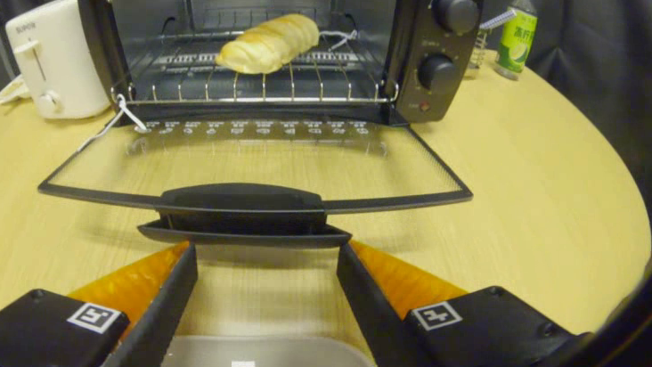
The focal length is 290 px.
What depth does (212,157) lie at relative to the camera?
230mm

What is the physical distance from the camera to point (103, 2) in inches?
4.96

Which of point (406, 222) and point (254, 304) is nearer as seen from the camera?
point (254, 304)

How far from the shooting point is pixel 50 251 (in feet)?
0.430

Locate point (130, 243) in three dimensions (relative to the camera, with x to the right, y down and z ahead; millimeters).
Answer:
(-128, 55, 160)

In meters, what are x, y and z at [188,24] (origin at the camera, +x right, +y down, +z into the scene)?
(-0.195, -0.263, 0.320)

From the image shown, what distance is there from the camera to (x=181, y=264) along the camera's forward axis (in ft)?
0.391

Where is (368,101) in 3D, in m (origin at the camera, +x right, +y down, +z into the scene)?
(0.041, -0.083, 0.251)

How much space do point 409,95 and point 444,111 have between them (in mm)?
50

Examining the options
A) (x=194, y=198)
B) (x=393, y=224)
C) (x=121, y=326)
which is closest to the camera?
(x=121, y=326)

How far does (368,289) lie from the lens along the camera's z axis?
0.368 ft

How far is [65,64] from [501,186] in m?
0.452

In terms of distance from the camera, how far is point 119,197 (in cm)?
12.8

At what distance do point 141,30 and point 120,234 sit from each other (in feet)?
0.767

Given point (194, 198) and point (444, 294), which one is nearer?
point (444, 294)

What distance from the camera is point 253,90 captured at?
0.244 m

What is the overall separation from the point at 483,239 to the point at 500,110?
242mm

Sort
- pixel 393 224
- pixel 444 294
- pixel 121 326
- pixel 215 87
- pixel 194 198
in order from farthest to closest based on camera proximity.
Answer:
pixel 215 87 → pixel 393 224 → pixel 194 198 → pixel 444 294 → pixel 121 326

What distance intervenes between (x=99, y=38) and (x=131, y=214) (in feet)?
0.559

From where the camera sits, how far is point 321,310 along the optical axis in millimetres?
150

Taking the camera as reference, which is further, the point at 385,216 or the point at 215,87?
the point at 215,87

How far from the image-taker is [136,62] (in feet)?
0.686

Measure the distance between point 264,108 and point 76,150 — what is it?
0.662ft
